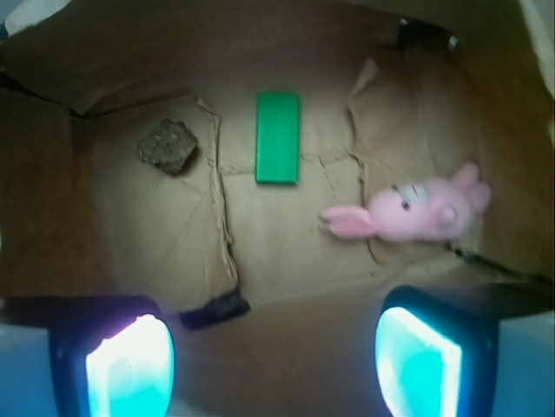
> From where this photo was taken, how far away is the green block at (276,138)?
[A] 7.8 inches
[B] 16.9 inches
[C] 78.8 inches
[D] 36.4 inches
A
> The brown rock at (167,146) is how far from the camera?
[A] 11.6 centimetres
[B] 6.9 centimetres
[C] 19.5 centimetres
C
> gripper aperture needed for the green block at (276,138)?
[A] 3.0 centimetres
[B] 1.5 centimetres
A
